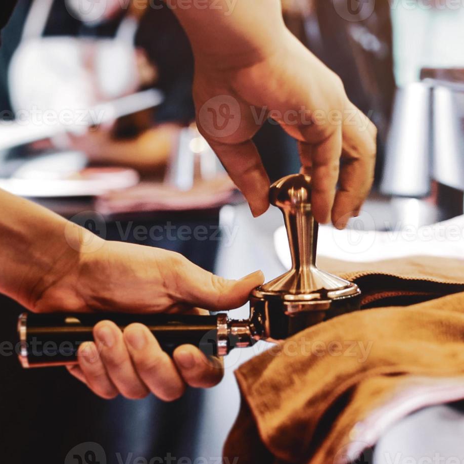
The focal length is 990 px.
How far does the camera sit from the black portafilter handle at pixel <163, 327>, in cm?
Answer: 57.3
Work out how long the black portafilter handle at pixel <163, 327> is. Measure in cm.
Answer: 13.5
